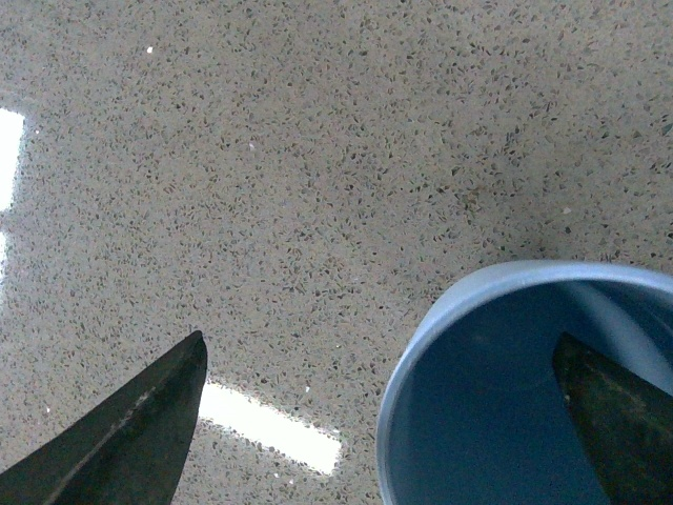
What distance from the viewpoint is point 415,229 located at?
0.19m

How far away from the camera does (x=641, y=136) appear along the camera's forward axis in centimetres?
16.1

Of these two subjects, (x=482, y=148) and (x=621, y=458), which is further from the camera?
(x=482, y=148)

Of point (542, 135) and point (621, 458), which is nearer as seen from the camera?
point (621, 458)

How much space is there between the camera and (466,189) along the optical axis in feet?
0.59

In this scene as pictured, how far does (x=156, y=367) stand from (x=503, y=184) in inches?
5.93

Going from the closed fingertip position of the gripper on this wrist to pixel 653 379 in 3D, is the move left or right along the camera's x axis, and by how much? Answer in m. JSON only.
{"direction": "right", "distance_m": 0.088}

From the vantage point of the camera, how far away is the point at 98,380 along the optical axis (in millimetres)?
243

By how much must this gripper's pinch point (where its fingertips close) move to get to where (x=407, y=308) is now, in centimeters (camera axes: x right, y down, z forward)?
(2.3, 0.1, 8.8)

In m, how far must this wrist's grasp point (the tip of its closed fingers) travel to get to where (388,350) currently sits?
0.09

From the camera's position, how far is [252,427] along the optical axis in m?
0.21

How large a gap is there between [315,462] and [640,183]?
0.19m

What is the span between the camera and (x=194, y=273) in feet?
0.73

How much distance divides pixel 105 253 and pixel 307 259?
0.407 ft

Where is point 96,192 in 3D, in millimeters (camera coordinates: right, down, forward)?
(-139, -39, 241)

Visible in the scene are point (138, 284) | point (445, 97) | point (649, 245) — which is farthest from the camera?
point (138, 284)

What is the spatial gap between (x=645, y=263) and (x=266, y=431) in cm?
18.4

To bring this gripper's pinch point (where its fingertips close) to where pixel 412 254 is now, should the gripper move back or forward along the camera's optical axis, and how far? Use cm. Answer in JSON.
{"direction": "forward", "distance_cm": 8.6}

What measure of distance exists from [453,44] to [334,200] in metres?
0.09

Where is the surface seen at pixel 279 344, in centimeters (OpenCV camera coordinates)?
(-2.8, 4.3, 20.9)

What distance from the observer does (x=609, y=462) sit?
3.21 inches

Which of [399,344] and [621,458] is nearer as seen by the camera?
[621,458]

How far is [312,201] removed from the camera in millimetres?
202

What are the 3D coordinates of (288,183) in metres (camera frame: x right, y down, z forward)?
(-0.023, -0.037, 0.206)

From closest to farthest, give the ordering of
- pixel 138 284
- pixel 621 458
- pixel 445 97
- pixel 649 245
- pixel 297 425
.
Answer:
pixel 621 458
pixel 649 245
pixel 445 97
pixel 297 425
pixel 138 284

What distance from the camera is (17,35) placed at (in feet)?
0.85

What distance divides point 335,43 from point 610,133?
0.412ft
